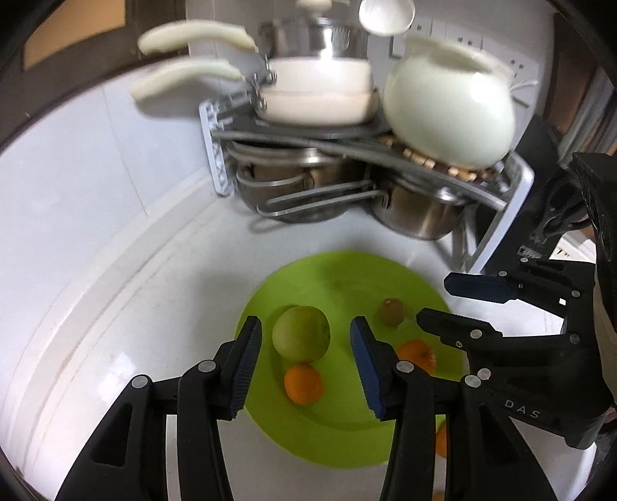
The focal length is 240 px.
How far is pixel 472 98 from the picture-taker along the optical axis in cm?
12.9

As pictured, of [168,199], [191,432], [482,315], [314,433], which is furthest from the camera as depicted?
[168,199]

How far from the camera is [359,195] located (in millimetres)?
268

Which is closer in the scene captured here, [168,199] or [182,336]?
[182,336]

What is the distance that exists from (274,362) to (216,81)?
1.267 feet

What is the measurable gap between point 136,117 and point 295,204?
23.6 centimetres

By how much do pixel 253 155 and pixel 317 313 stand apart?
0.19 m

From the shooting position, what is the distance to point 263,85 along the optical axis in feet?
0.74

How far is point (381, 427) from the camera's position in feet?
0.51

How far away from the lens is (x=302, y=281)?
251 millimetres

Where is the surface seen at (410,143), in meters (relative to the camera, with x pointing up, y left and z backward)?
(0.121, -0.107, -0.205)

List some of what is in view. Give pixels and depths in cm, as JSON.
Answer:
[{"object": "cream kettle", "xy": [447, 111], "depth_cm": 14.8}, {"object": "small brown fruit", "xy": [392, 312], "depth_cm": 21.3}, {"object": "cream pan", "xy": [316, 96], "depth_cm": 21.4}, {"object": "lime green plate", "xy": [339, 278], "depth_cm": 25.9}, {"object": "green apple", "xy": [300, 333], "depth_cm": 17.7}]

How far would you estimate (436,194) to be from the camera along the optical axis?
9.70 inches

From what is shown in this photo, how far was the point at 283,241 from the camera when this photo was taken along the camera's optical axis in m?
0.31

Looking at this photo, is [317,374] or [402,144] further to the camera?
[402,144]

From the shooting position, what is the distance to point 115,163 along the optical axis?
198 mm

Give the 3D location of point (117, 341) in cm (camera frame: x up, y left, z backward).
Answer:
(-9.5, 22.6, -20.5)

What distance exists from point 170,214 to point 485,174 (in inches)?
16.26
